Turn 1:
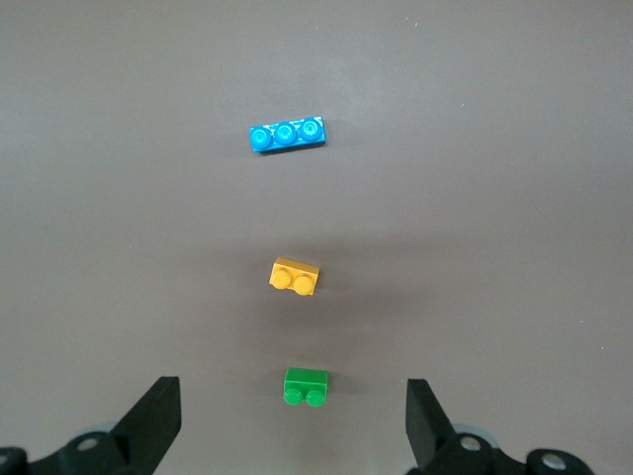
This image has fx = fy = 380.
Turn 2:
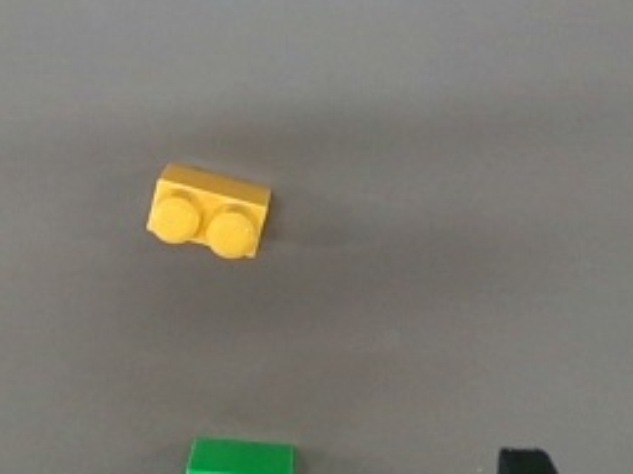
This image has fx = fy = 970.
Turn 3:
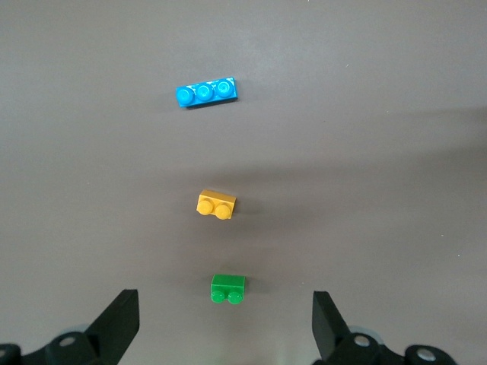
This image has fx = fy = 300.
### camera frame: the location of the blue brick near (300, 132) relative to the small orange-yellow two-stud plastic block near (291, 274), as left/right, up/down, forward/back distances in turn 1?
Right by 1.4 centimetres / up by 17.9 centimetres / back by 4.2 centimetres.

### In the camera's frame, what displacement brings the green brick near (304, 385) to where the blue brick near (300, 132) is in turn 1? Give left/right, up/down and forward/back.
Left by 0.2 centimetres / up by 34.4 centimetres / back by 8.2 centimetres.

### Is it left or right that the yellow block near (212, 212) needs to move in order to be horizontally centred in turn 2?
Right.

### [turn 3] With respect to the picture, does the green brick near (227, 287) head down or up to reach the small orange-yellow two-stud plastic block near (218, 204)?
Up.

